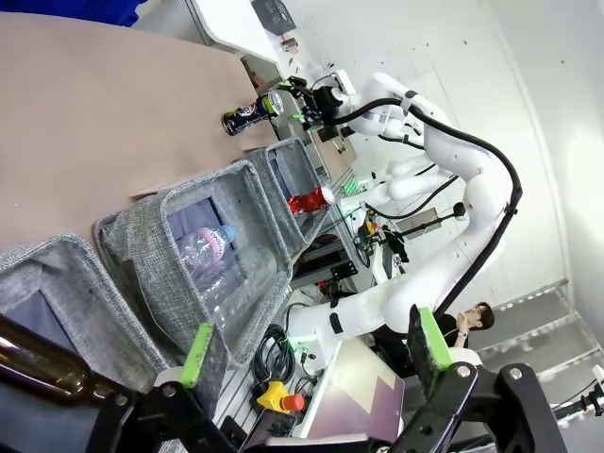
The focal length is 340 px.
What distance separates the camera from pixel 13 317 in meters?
0.22

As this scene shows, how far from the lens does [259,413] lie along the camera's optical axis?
700mm

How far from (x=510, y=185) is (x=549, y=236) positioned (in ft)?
10.55

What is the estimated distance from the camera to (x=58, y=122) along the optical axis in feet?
1.10

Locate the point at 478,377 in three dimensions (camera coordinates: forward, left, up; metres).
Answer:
(0.091, -0.055, -0.046)

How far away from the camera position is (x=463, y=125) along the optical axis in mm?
2982

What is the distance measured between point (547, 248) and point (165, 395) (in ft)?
13.21

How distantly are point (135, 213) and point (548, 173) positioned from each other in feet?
12.05

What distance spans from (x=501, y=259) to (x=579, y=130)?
1734mm

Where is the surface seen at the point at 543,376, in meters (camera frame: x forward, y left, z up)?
(2.332, -2.156, -1.294)

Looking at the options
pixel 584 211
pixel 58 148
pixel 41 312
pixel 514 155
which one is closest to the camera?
pixel 41 312

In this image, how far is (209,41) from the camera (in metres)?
0.89

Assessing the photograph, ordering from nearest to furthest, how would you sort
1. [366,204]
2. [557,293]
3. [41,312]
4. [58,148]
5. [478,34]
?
[41,312] → [58,148] → [366,204] → [478,34] → [557,293]

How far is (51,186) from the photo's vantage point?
31.0cm

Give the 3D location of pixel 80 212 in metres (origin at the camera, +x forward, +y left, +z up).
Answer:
(0.340, 0.256, 0.022)

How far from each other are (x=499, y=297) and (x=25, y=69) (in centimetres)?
420.5

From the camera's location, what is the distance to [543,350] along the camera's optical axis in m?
2.60

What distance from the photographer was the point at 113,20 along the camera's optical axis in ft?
1.66

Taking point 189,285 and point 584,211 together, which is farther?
point 584,211

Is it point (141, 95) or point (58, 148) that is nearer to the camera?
point (58, 148)

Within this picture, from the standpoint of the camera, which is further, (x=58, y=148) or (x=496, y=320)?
(x=496, y=320)

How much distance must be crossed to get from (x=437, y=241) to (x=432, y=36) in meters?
2.09

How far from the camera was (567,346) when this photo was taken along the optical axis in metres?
2.46
